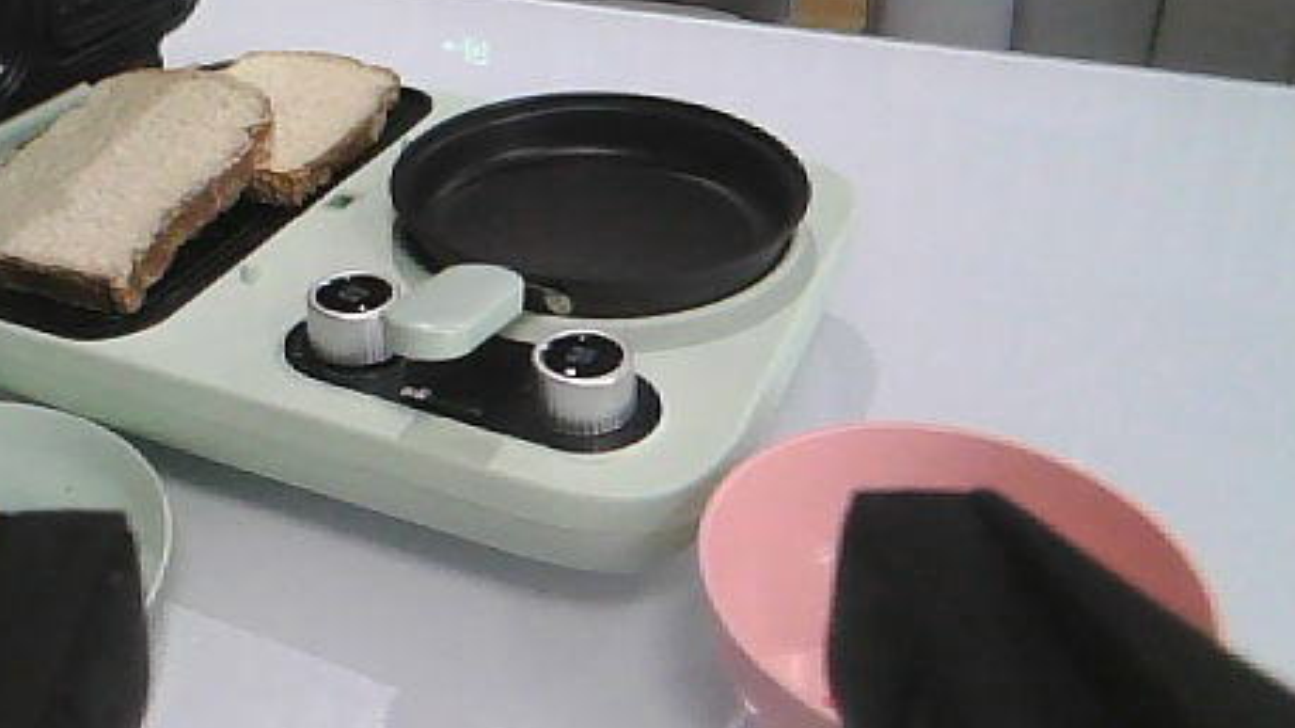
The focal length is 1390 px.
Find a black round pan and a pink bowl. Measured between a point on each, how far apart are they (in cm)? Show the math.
Black round pan: at (636, 204), depth ≈ 57.4 cm
Pink bowl: at (774, 520), depth ≈ 41.6 cm
Offset in the image plane ≈ 9.8 cm
Depth offset = 57.4 - 41.6 = 15.8 cm
Distance = sqrt(offset in the image plane^2 + depth offset^2) = sqrt(9.8^2 + 15.8^2) = 18.6 cm
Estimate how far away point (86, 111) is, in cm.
59.2
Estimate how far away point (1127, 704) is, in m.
0.076
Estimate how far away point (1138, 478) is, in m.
0.498
